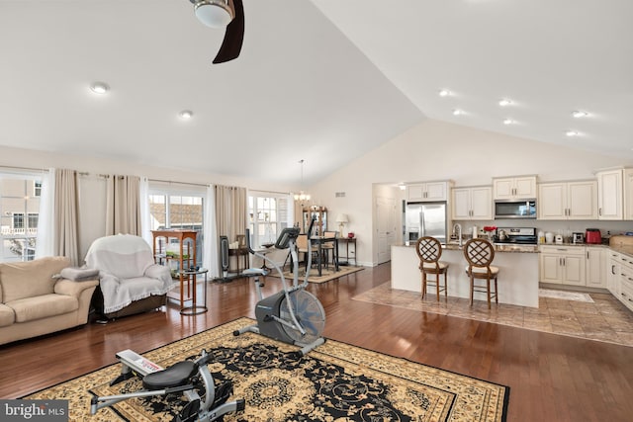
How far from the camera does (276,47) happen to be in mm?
3852

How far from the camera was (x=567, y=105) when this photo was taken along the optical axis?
3.47 metres

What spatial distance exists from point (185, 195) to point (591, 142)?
7525 millimetres

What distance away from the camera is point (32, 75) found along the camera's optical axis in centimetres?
325

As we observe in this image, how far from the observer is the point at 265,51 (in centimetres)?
387

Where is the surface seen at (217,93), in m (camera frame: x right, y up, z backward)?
(-1.43, 1.69, -4.34)

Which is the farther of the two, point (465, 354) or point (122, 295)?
point (122, 295)

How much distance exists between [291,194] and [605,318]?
22.9 feet

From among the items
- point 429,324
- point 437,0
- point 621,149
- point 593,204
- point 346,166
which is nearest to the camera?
point 437,0

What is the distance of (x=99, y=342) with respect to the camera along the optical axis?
347 centimetres

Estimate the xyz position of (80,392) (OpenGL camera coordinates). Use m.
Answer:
(-1.89, -1.46, -2.42)

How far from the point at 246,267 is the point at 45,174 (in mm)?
4122

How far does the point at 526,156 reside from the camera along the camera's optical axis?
628 cm

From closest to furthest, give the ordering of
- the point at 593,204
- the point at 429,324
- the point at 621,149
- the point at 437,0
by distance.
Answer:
the point at 437,0 → the point at 429,324 → the point at 621,149 → the point at 593,204

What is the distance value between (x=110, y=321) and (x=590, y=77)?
6097mm

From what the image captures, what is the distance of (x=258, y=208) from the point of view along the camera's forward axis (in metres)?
8.11

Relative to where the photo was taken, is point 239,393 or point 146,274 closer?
point 239,393

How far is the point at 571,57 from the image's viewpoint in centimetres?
242

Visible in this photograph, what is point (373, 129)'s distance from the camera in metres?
7.08

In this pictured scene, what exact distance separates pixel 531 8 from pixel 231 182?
6337 millimetres

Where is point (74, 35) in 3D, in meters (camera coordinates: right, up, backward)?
(-2.35, 1.71, -2.93)

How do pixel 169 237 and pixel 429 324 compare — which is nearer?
pixel 429 324

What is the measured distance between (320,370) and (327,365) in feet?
0.37
